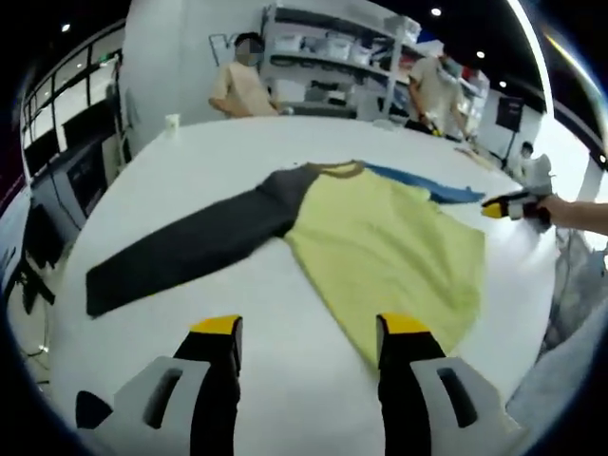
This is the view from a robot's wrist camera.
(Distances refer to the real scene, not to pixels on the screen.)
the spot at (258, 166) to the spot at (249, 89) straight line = 120.4 centimeters
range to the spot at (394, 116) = 212.0 centimeters
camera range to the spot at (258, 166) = 41.1 centimeters
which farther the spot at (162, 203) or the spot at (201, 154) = the spot at (201, 154)
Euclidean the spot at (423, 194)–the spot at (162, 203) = 49.7 centimeters
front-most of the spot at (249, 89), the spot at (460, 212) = the spot at (460, 212)
